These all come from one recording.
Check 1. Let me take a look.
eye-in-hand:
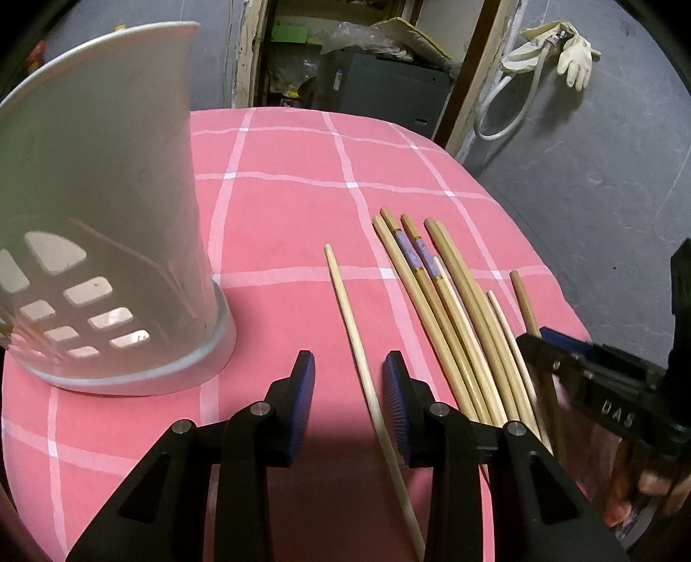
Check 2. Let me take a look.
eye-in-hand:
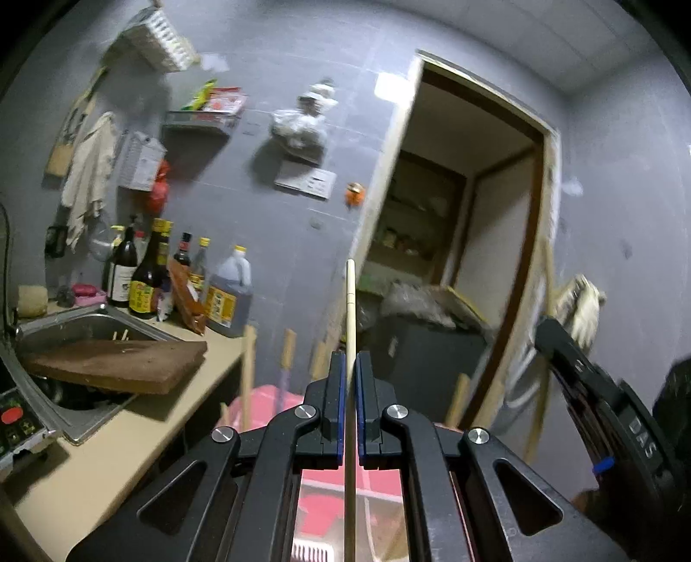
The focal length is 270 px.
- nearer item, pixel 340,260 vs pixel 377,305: pixel 340,260
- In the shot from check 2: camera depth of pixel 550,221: 820 mm
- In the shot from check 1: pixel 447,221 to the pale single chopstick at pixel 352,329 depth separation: 86 mm
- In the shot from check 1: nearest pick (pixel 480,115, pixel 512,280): pixel 512,280
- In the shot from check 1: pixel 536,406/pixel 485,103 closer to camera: pixel 536,406
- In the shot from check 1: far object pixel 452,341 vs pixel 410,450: pixel 452,341
